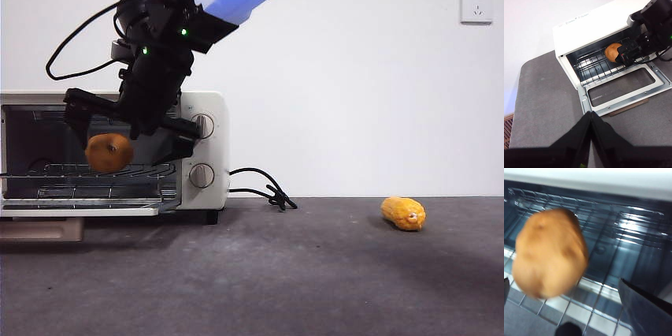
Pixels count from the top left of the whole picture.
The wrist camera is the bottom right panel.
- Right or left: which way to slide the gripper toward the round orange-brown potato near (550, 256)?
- left
